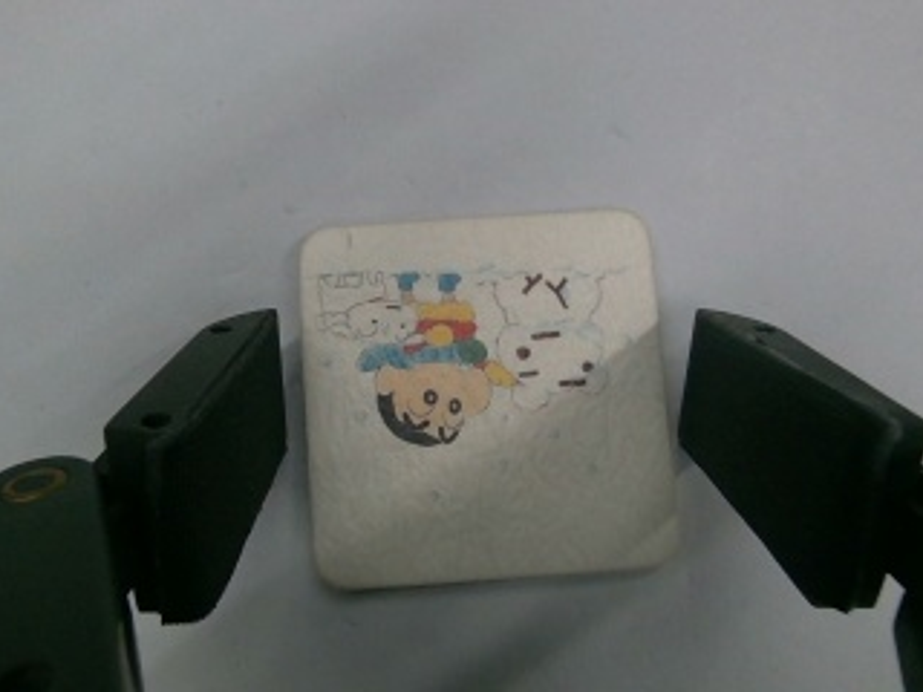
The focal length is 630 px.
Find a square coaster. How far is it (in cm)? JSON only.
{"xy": [491, 462], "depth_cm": 10.1}
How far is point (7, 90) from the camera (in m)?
0.110
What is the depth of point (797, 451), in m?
0.069
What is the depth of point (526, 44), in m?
0.112
